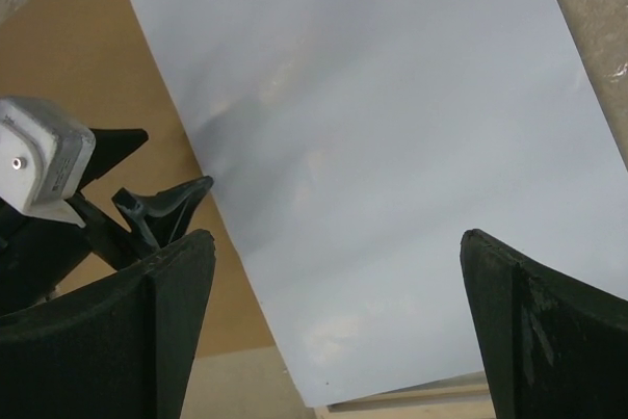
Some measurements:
I need the distance from the fingertips to the sheet near x=368, y=62.
=> about 21.4 cm
